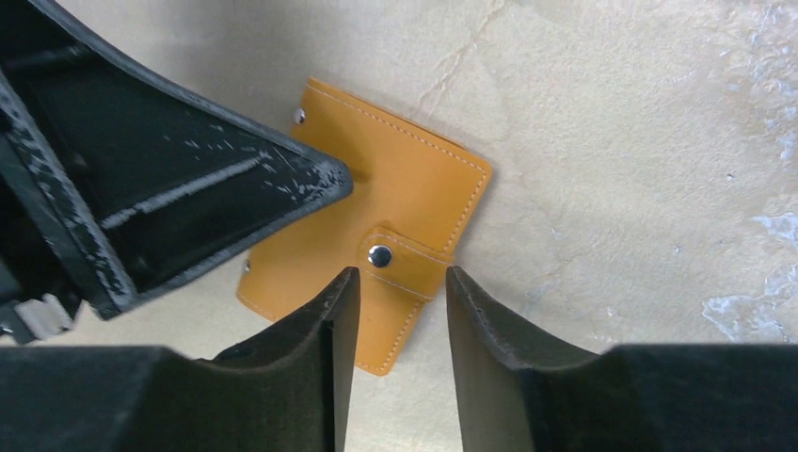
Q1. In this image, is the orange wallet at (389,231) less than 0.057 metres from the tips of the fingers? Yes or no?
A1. yes

